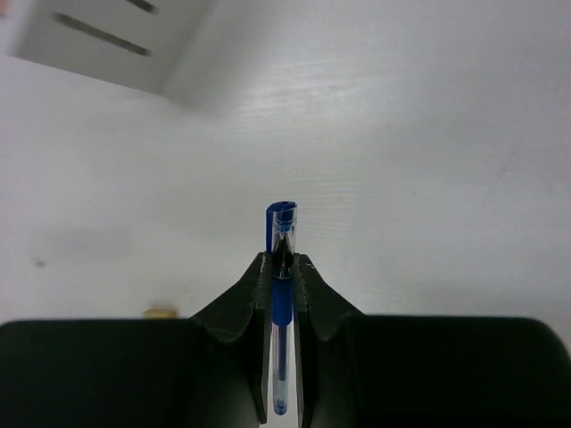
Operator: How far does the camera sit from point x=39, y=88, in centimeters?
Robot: 35.2 cm
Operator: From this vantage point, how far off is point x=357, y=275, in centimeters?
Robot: 26.2 cm
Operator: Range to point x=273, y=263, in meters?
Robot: 0.146 m
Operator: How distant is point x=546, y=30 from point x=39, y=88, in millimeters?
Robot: 426 mm
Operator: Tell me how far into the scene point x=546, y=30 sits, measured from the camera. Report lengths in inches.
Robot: 7.9 in
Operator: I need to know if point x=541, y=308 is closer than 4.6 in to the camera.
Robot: no
